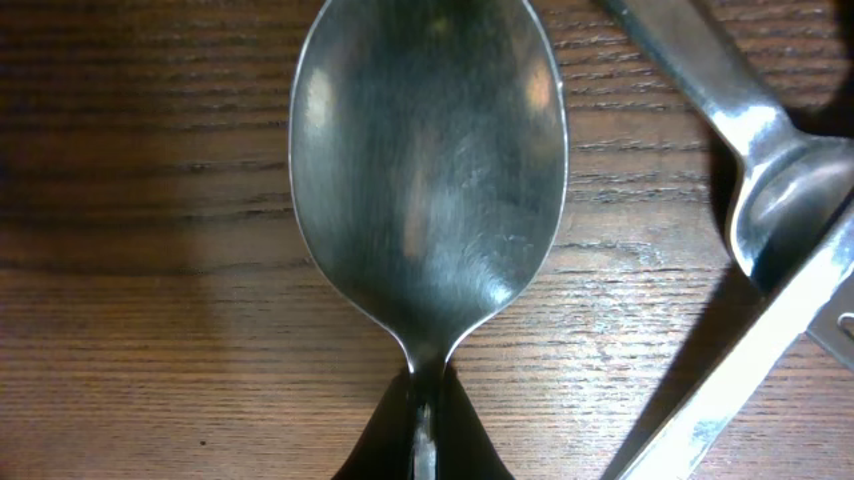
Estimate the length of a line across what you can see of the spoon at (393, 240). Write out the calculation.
True size: about 4.3 cm
Edge pixels: (306, 240), (551, 240)
Size in pixels = 551 - 306 = 245 px
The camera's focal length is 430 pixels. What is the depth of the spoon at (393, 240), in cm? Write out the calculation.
Depth = focal length * true size / size in pixels = 430 * 4.3 / 245 = 7.5 cm
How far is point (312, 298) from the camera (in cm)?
8.7
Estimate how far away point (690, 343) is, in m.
0.09
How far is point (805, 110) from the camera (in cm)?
6.8
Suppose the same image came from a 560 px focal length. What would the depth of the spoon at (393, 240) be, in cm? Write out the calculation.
Depth = focal length * true size / size in pixels = 560 * 4.3 / 245 = 9.8 cm
